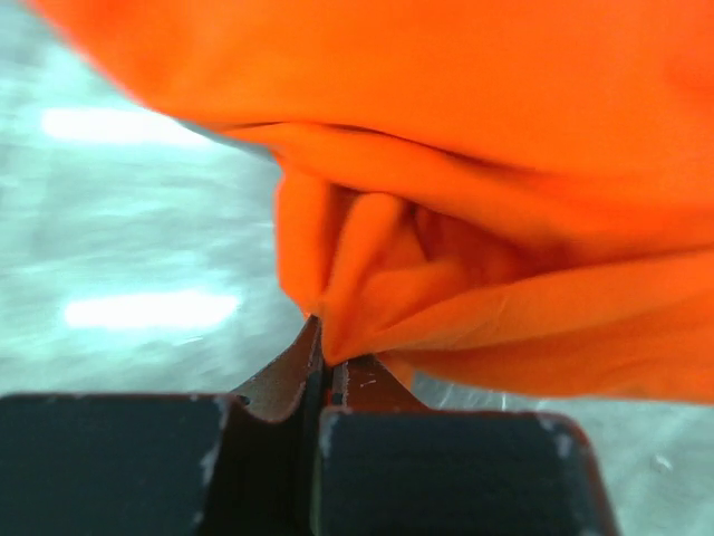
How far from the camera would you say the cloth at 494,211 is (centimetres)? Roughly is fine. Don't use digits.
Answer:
sixteen centimetres
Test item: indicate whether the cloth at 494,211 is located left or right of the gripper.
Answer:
right
